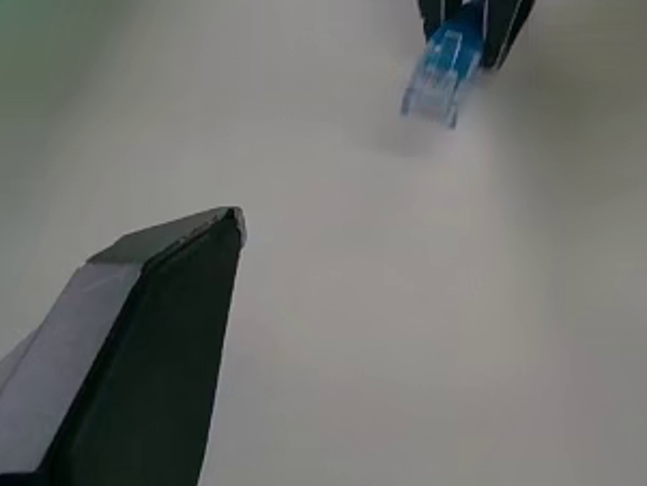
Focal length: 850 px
nearer the camera, pixel (x=570, y=383) or pixel (x=121, y=13):
pixel (x=570, y=383)
pixel (x=336, y=112) depth (from camera):
188mm
camera range to pixel (x=183, y=454):
87mm
pixel (x=1, y=381) z-depth:
71mm
